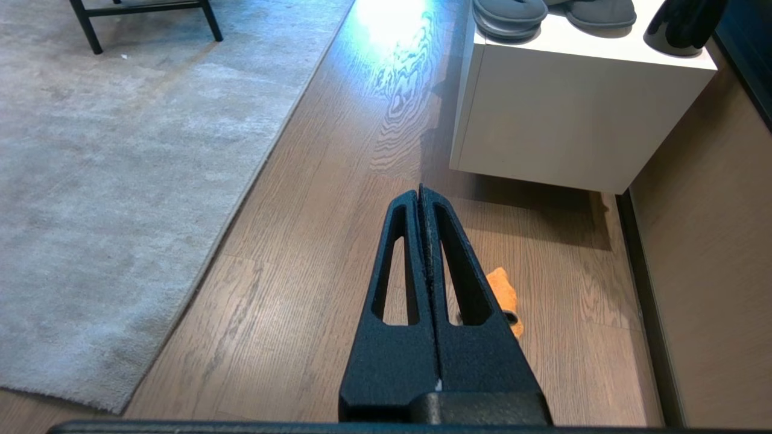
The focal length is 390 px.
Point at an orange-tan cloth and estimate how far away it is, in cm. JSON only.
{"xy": [502, 282], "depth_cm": 80.2}
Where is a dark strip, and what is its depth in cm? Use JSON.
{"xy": [652, 326], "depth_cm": 73.1}
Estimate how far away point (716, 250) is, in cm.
60.3
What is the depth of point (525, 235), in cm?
91.2
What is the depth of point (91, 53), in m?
1.321
